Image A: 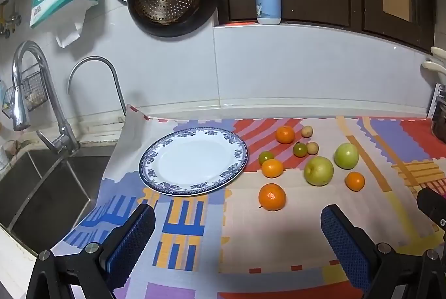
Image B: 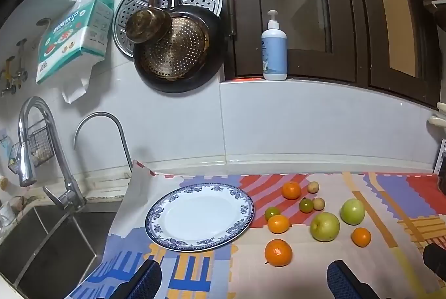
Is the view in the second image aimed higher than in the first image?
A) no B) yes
B)
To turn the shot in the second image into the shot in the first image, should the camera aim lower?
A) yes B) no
A)
